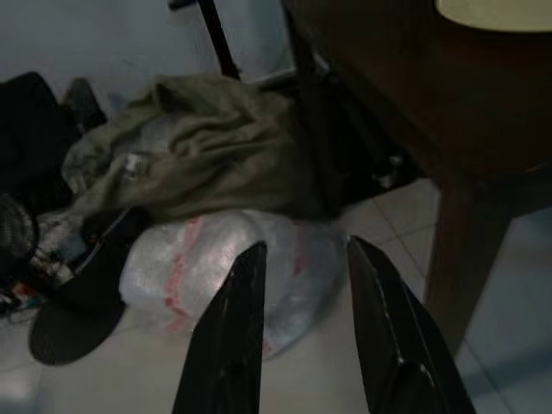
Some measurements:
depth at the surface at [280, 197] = 89.7 cm
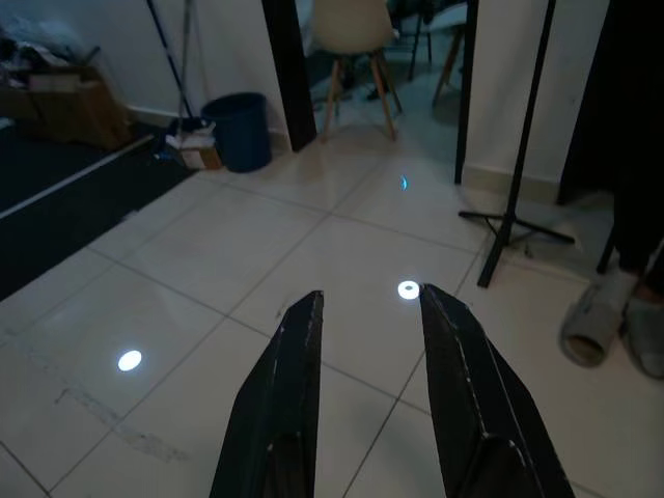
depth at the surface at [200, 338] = 113.5 cm
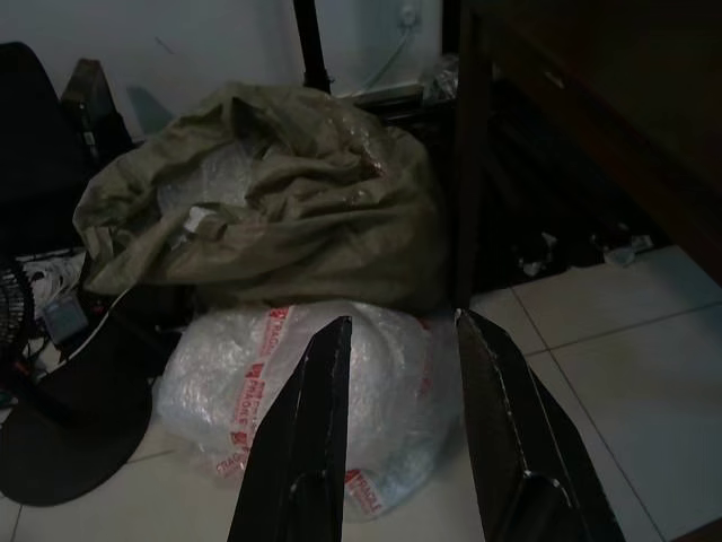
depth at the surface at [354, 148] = 82.8 cm
